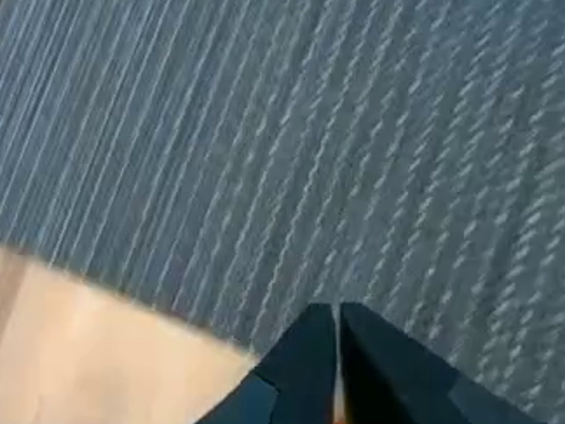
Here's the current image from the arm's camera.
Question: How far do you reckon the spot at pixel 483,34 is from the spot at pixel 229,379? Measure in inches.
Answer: 5.1 in.

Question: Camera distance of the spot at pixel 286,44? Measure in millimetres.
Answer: 187 mm.

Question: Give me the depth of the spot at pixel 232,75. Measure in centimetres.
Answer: 19.0 cm.

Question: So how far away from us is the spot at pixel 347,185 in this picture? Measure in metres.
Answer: 0.173 m.

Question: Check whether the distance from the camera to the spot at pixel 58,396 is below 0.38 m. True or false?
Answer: True.

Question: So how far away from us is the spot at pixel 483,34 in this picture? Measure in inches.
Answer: 6.7 in.

